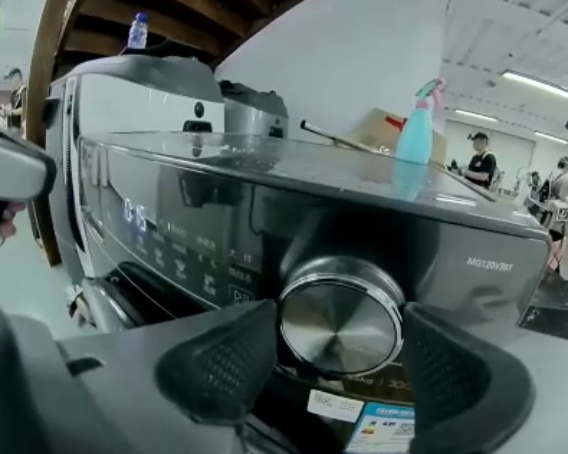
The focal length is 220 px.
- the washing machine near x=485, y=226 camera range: 7.2 cm
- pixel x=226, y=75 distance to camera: 164.5 cm
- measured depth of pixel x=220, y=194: 12.6 cm
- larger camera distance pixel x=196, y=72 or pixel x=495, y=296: Pixel x=196, y=72
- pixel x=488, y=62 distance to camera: 177.8 cm
